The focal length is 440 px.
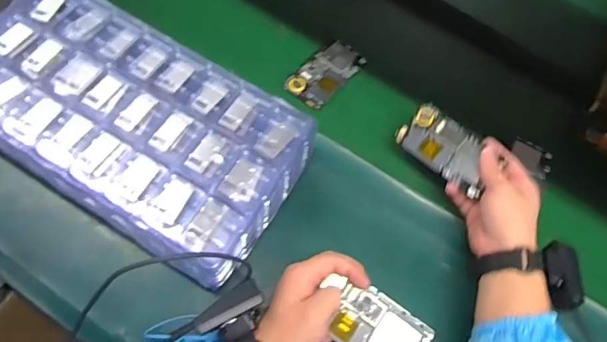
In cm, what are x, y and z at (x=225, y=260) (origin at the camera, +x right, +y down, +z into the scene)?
(-7.7, 8.9, 43.3)

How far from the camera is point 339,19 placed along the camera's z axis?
77.4 centimetres

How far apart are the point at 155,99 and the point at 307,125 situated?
17.9cm

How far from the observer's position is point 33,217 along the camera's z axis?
1.663ft

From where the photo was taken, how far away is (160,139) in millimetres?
485

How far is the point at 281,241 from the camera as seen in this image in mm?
529

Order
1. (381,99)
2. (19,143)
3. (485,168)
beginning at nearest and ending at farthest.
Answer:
(19,143)
(485,168)
(381,99)

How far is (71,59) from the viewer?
514mm

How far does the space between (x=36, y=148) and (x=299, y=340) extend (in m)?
0.33

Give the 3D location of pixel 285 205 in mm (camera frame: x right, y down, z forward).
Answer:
(-22, 42, 537)

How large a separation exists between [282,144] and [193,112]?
0.11 meters

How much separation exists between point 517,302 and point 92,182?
1.469 ft

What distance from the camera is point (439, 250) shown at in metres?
0.54

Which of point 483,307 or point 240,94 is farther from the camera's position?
point 240,94

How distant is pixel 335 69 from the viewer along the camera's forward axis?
2.102 ft

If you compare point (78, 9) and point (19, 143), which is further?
point (78, 9)

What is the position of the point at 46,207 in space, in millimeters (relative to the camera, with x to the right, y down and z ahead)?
(-300, 42, 512)

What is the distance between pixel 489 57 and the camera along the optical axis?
64.1 cm

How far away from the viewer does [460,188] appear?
538 mm

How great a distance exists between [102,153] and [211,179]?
121 millimetres

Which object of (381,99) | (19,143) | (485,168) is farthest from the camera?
(381,99)

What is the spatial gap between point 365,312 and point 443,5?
0.48 m
